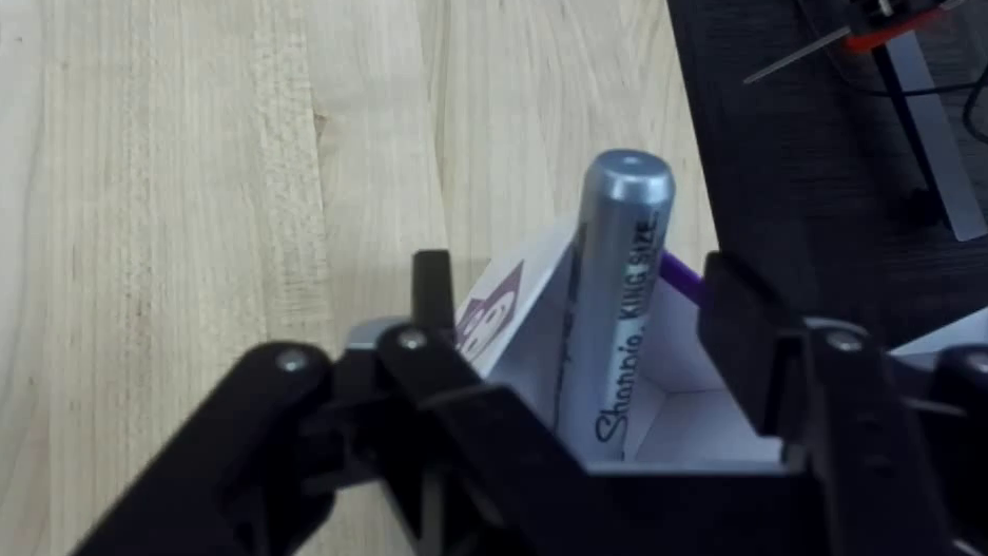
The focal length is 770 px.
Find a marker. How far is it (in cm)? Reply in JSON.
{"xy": [630, 180], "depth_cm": 17.2}
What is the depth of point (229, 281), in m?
0.246
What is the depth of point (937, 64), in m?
1.511
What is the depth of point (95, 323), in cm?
23.3
